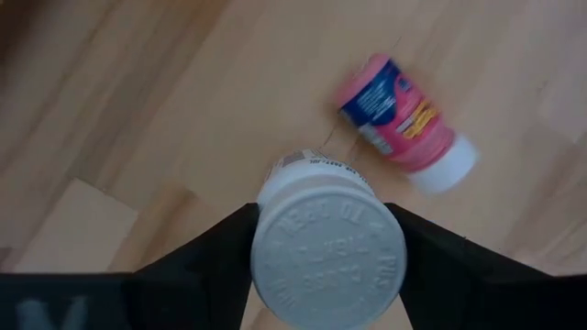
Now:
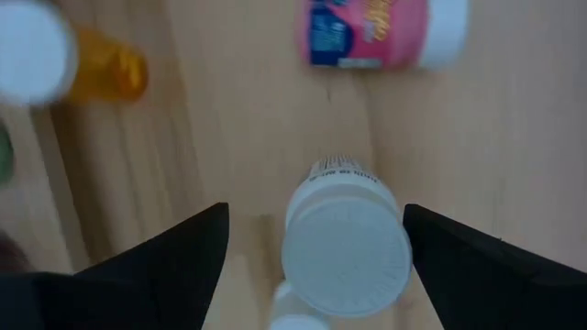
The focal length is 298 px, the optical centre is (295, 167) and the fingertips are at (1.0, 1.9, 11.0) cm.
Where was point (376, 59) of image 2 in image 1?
[390, 147]
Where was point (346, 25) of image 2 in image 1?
[394, 107]
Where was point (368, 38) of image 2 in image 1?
[399, 128]
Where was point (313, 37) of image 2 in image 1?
[365, 93]
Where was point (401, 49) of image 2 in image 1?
[411, 156]
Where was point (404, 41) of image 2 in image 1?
[419, 153]
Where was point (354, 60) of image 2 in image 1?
[375, 134]
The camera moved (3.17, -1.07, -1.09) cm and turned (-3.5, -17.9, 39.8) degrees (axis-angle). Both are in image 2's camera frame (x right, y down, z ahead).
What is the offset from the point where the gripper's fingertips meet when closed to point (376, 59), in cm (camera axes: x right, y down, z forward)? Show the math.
Same point in image 1: (390, 147)
Lens distortion: small
Without the rotation = (390, 147) rotated by (3.5, 17.9, -39.8) degrees = (451, 25)
Disparity in x = 451 - 376 = 75 px
Pixels from centre = 451 - 295 = 156 px
Depth = (focal length · move right - pixels from centre · move ahead) / disparity = (298 · 3.17 - 156 · (-1.09)) / 75 = (944.66 - (-170.04)) / 75 = 1114.7 / 75 = 14.9 cm
Right of the camera = (x - centre x) · depth / focal length = (376 - 295) · 14.9 / 298 = 4.1 cm
Down from the camera = (y - centre y) · depth / focal length = (59 - 167) · 14.9 / 298 = -5.4 cm
Offset = (right, down, depth) - fingertips = (4.1, -5.4, 14.9) - (1.0, 1.9, 11.0) = (3.1, -7.3, 3.9) cm
Between the fingers? no
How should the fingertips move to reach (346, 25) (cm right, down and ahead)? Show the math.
Same point in image 1: (394, 107)
Lens distortion: small
Without the rotation = (394, 107) rotated by (3.5, 17.9, -39.8) degrees = (425, -13)
Disparity in x = 425 - 346 = 79 px
Pixels from centre = 425 - 295 = 130 px
Depth = (focal length · move right - pixels from centre · move ahead) / disparity = (298 · 3.17 - 130 · (-1.09)) / 79 = (944.66 - (-141.7)) / 79 = 1086.36 / 79 = 13.8 cm
Right of the camera = (x - centre x) · depth / focal length = (346 - 295) · 13.8 / 298 = 2.4 cm
Down from the camera = (y - centre y) · depth / focal length = (25 - 167) · 13.8 / 298 = -6.6 cm
Offset = (right, down, depth) - fingertips = (2.4, -6.6, 13.8) - (1.0, 1.9, 11.0) = (1.4, -8.5, 2.8) cm
Between the fingers? no
